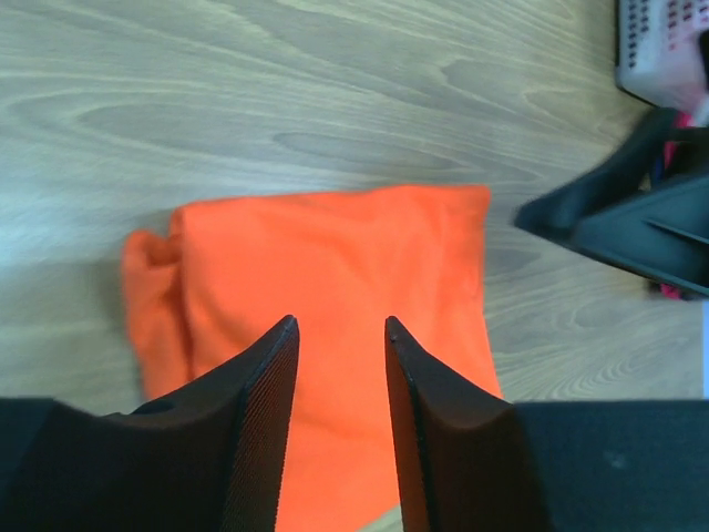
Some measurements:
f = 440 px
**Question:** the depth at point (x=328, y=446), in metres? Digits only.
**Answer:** 0.244

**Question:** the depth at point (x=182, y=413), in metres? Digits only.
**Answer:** 0.069

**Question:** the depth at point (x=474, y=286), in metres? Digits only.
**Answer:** 0.320

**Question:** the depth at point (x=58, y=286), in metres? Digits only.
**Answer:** 0.189

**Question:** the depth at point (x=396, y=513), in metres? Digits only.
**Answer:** 0.300

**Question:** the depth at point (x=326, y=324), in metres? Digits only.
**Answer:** 0.246

